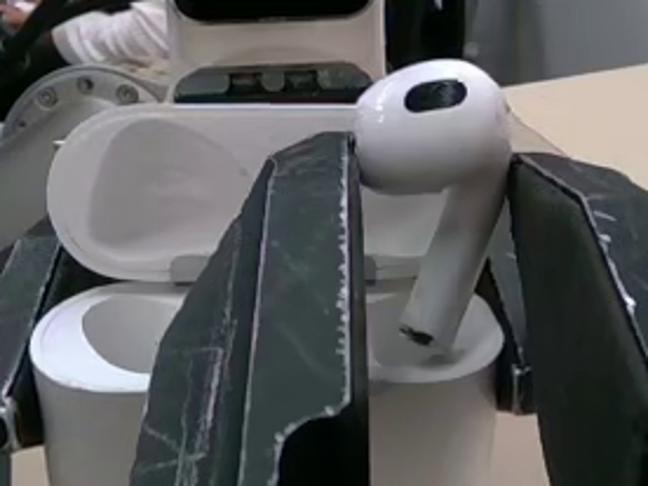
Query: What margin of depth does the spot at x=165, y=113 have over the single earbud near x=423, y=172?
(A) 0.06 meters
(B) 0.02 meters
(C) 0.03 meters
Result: C
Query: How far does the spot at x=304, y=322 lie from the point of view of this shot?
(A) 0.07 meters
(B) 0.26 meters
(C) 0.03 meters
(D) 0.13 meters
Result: A
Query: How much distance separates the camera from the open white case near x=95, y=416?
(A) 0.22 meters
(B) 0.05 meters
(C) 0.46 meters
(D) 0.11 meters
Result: D
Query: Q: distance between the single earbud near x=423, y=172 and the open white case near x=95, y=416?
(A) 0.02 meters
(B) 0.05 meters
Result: B
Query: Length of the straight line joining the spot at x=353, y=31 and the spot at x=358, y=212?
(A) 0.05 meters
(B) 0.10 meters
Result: B
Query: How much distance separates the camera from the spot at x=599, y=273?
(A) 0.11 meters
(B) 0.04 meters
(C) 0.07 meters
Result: C
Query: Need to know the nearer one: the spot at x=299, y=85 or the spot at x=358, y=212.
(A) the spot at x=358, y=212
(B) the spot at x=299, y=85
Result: A
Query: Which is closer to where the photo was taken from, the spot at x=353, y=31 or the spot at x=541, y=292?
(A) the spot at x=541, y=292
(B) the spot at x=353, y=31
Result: A
